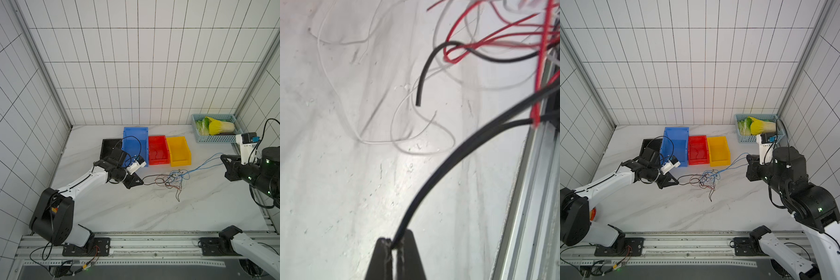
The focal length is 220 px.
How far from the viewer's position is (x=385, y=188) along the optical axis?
213 mm

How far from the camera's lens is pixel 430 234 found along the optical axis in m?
0.238

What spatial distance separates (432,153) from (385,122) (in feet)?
0.205

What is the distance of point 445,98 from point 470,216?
0.126m

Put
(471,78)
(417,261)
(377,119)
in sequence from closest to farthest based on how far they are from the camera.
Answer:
(417,261), (377,119), (471,78)

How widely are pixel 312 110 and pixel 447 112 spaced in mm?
152

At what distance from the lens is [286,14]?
17.4 cm

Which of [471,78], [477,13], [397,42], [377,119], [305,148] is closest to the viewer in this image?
[305,148]

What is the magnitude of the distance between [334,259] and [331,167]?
0.225 ft

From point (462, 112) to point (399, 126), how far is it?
91mm

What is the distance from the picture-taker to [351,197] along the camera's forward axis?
7.63 inches

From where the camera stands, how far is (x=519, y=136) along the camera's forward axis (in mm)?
341

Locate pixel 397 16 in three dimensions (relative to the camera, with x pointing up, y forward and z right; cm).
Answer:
(13.2, 24.5, -2.5)

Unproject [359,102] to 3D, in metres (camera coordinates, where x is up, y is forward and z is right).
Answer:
(0.033, 0.207, -0.058)

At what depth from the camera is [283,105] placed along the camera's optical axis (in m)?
0.167

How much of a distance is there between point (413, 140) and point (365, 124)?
5.5 cm

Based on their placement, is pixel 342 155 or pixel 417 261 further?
pixel 342 155

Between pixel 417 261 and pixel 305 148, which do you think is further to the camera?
pixel 305 148

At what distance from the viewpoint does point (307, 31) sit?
0.603ft

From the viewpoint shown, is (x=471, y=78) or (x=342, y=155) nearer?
(x=342, y=155)

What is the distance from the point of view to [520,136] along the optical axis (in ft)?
1.124

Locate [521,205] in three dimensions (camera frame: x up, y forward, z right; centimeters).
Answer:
(-7.7, 32.5, 12.5)

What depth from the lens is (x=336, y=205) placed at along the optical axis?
0.186m
